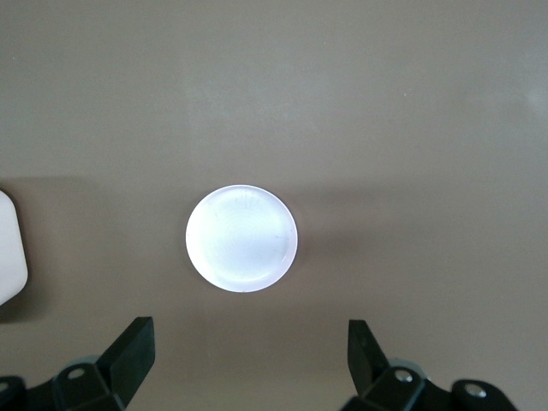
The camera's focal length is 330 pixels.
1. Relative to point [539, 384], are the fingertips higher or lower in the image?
higher
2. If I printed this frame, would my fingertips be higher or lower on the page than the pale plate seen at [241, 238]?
lower
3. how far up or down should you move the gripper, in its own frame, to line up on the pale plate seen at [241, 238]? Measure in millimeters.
40 down
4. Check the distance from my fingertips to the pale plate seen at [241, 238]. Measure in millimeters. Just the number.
406
